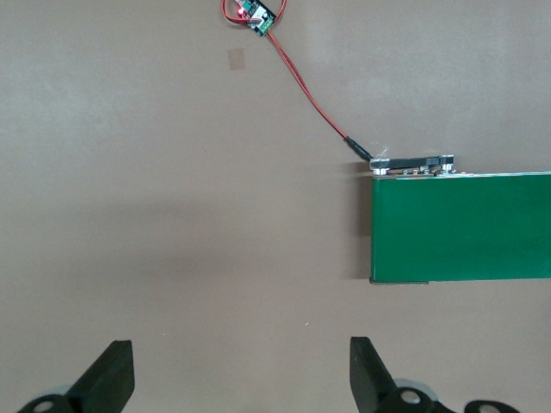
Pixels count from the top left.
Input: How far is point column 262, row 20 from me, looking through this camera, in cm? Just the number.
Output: 52.6
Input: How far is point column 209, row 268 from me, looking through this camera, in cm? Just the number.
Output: 61.0
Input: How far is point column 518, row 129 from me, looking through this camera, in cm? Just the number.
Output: 55.3
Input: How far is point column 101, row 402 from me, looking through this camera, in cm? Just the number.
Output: 12.0
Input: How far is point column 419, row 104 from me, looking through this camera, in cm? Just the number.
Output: 55.0
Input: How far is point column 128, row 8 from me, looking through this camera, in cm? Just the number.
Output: 53.4
